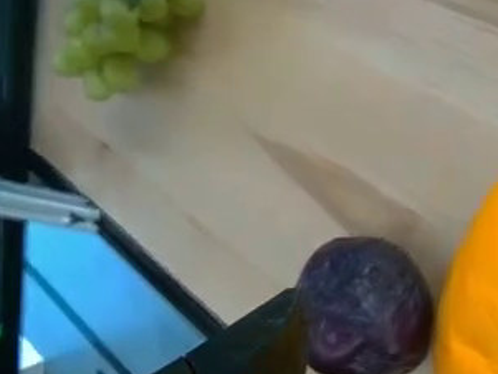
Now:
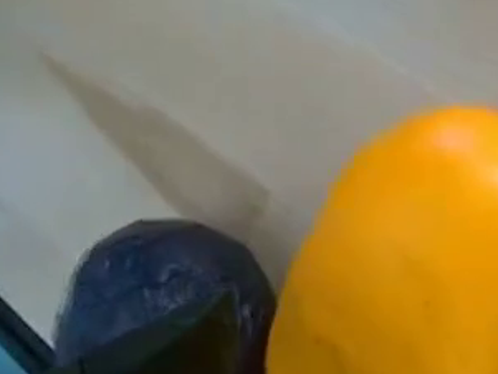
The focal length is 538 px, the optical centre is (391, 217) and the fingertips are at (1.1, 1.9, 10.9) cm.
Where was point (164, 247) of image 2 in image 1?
[362, 253]
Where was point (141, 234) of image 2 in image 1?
[344, 245]
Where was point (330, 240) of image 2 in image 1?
[477, 246]
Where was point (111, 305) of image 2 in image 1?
[334, 289]
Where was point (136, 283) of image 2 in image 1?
[350, 275]
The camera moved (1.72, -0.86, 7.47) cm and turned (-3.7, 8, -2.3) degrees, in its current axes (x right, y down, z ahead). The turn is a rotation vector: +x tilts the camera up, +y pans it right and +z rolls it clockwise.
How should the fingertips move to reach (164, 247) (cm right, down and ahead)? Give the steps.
Match in image 1: (362, 253)
Lens distortion: small
Without the rotation = (362, 253) rotated by (3.7, -8, 2.3) degrees = (285, 216)
Shift in x = 285 - 164 = 121 px
Pixels from centre = 285 - 391 = -106 px
Depth = (focal length * move right - pixels from centre * move ahead) / shift = (538 * 1.72 - (-106) * 7.47) / 121 = (925.36 - (-791.82)) / 121 = 1717.18 / 121 = 14.2 cm
Right of the camera = (x - centre x) * depth / focal length = (164 - 391) * 14.2 / 538 = -6.0 cm
Down from the camera = (y - centre y) * depth / focal length = (247 - 217) * 14.2 / 538 = 0.8 cm
From the fingertips = (right, down, depth) - fingertips = (-6.0, 0.8, 14.2) - (1.1, 1.9, 10.9) = (-7.1, -1.1, 3.3) cm
Between the fingers? no
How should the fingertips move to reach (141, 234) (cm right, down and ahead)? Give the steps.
Match in image 1: (344, 245)
Lens distortion: small
Without the rotation = (344, 245) rotated by (3.7, -8, 2.3) degrees = (267, 207)
Shift in x = 267 - 141 = 126 px
Pixels from centre = 267 - 391 = -124 px
Depth = (focal length * move right - pixels from centre * move ahead) / shift = (538 * 1.72 - (-124) * 7.47) / 126 = (925.36 - (-926.28)) / 126 = 1851.64 / 126 = 14.7 cm
Right of the camera = (x - centre x) * depth / focal length = (141 - 391) * 14.7 / 538 = -6.8 cm
Down from the camera = (y - centre y) * depth / focal length = (234 - 217) * 14.7 / 538 = 0.5 cm
From the fingertips = (right, down, depth) - fingertips = (-6.8, 0.5, 14.7) - (1.1, 1.9, 10.9) = (-7.9, -1.4, 3.8) cm
Between the fingers? no
